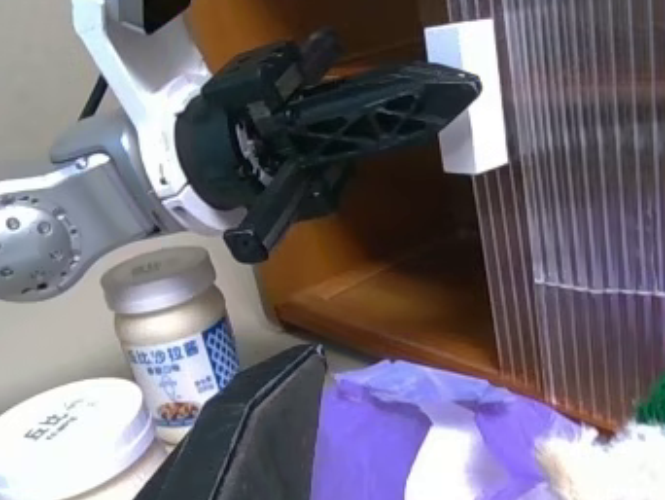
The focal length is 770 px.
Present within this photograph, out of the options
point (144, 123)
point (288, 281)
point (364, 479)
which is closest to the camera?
point (364, 479)

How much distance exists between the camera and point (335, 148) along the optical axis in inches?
10.85

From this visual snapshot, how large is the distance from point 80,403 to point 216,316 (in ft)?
0.429

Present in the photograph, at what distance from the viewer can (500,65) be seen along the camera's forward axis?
27.7 cm

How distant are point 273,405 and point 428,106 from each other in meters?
0.184

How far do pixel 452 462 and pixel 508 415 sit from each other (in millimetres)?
25

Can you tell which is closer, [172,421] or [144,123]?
[144,123]

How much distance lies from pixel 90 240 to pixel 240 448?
0.258 metres

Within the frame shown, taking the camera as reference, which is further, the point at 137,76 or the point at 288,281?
the point at 288,281

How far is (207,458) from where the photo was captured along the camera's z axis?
80mm

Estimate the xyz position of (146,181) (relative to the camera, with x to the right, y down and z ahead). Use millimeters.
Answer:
(-69, -25, 304)

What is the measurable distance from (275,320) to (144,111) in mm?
233

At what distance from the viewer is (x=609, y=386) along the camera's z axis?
292 millimetres

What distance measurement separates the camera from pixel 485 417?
243 mm

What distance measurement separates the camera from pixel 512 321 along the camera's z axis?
327 mm

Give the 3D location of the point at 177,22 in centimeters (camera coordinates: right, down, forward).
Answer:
(-5.4, -8.1, 28.9)

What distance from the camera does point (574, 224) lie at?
0.288 meters

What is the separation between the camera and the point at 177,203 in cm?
29.1

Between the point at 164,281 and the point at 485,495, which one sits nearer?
the point at 485,495

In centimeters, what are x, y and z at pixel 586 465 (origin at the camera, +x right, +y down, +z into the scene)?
(6.1, 5.2, 17.6)

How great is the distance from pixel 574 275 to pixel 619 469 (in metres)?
0.134

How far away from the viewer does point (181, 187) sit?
0.288 m

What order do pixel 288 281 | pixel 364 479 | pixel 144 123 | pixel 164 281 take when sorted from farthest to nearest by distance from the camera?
pixel 288 281 → pixel 164 281 → pixel 144 123 → pixel 364 479
